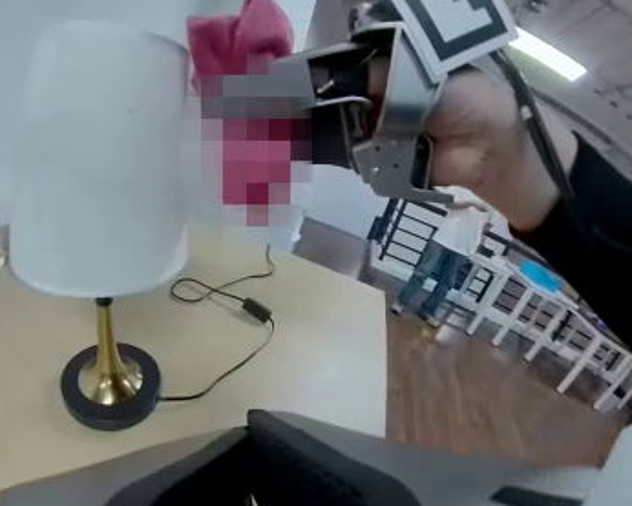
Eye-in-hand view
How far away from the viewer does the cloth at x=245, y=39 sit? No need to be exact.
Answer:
0.15 meters
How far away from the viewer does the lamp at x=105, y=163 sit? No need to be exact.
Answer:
0.13 meters
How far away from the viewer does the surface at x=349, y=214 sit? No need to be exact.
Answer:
4.90 meters
